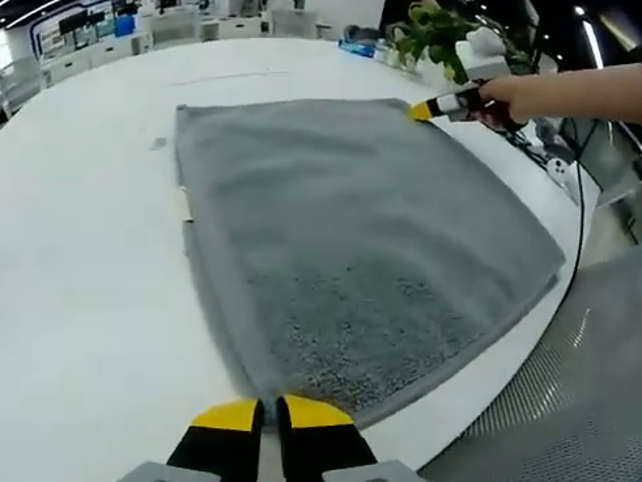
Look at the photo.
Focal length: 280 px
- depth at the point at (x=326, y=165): 23.6 cm
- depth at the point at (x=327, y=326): 14.2 cm
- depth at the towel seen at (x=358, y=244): 18.1 cm
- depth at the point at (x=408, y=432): 11.8 cm
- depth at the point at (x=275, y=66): 52.4 cm
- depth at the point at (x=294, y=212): 19.1 cm
